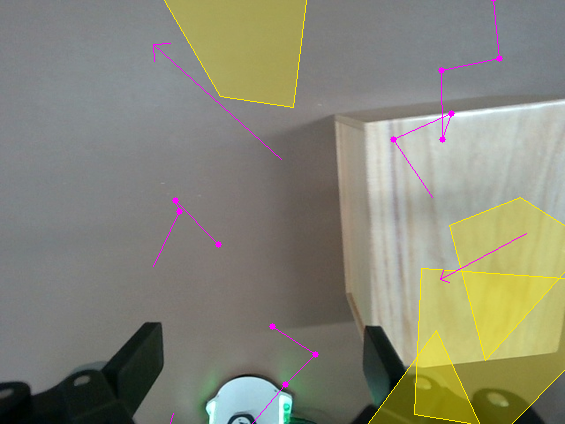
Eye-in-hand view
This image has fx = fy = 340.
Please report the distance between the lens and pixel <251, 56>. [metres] Around 0.538 m.
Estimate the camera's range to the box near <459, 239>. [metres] Around 0.413 m.
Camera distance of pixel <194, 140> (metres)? Around 0.577 m.
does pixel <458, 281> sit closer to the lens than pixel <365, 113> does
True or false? True.
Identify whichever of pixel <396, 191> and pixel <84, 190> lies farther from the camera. Pixel <84, 190>.
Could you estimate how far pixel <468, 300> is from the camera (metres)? Around 0.442 m.
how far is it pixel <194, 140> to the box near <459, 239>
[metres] Around 0.429 m.
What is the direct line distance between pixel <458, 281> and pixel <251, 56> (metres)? Around 0.445 m.
